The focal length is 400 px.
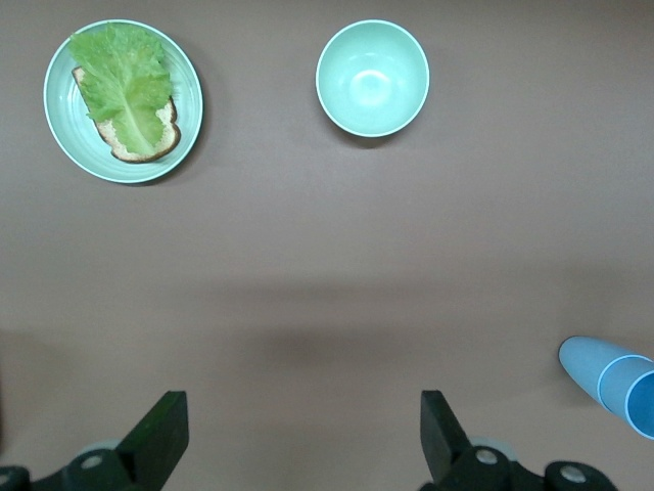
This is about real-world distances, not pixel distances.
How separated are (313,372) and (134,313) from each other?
0.881ft

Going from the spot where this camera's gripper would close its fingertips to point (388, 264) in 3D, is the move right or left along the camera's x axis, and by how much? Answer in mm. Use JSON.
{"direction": "right", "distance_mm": 92}

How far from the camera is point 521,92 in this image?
52.7 centimetres

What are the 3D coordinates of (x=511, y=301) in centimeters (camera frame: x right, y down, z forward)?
(25.8, 7.3, 56.2)

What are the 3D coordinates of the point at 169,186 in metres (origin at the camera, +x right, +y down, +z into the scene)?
(-0.220, -0.086, 0.539)

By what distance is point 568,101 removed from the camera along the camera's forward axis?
529mm

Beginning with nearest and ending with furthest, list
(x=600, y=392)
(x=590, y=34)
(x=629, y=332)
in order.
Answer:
1. (x=600, y=392)
2. (x=590, y=34)
3. (x=629, y=332)

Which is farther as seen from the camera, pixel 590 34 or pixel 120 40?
pixel 590 34

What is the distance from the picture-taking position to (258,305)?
560 millimetres

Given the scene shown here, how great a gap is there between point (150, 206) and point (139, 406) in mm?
294

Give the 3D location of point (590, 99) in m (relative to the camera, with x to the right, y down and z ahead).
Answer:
(0.351, -0.203, 0.529)

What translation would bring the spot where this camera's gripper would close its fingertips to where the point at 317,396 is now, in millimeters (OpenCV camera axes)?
(-8, 151, 413)

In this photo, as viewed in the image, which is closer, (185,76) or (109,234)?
(185,76)

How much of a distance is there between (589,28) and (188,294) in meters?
0.648

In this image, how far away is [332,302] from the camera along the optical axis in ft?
1.836

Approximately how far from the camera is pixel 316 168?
21.16 inches

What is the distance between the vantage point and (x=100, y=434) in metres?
0.582

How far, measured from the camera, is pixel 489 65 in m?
0.523

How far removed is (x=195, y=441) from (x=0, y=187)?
0.449 meters

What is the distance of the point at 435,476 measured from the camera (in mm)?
120

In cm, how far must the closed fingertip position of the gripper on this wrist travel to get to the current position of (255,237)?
40.2

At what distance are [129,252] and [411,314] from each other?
40.5 centimetres

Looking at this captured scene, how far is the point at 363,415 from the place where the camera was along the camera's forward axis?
0.581 m

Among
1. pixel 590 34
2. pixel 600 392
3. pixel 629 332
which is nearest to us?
pixel 600 392

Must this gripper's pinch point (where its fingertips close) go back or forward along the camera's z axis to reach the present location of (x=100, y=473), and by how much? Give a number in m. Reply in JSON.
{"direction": "back", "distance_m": 0.065}

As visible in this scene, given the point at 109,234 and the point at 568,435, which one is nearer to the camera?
the point at 109,234

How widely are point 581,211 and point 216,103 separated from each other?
52.3 cm
